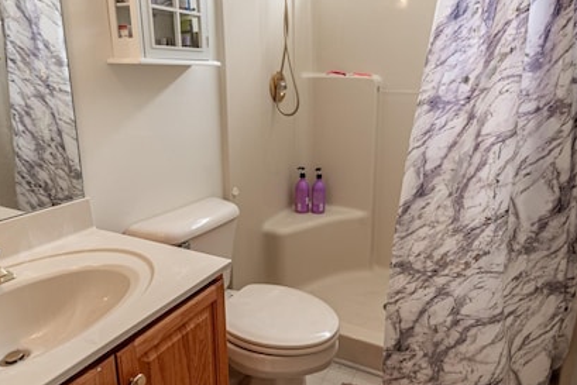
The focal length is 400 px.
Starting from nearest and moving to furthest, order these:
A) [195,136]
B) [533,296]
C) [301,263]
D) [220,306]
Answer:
[220,306] < [533,296] < [195,136] < [301,263]

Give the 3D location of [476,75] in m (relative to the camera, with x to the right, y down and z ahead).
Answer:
(0.62, -0.38, 1.23)

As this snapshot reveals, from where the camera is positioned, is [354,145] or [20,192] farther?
[354,145]

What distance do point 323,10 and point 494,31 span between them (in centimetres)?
141

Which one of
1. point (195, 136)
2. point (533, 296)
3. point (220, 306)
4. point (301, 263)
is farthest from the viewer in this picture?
point (301, 263)

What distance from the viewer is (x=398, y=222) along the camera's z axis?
148 cm

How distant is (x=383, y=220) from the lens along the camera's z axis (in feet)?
8.17

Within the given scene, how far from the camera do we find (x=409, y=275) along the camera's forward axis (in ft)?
4.85

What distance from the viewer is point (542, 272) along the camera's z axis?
1318 millimetres

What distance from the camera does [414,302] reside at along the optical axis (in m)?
1.49

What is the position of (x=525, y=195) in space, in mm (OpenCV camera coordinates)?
(780, 8, 1251)

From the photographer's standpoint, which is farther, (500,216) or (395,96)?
(395,96)

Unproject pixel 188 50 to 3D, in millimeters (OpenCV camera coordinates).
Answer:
(-338, -493, 1364)

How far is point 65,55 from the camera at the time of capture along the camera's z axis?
114cm

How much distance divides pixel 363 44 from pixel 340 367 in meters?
1.76

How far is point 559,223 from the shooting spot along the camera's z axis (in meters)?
1.26

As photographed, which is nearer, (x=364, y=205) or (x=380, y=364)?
(x=380, y=364)

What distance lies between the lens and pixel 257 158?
2.04 metres

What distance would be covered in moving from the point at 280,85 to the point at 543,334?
1.59 metres

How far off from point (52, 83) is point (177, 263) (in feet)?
2.00

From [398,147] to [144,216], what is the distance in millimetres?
1498

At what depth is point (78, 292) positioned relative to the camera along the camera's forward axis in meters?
1.06

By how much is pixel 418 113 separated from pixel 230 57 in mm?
862
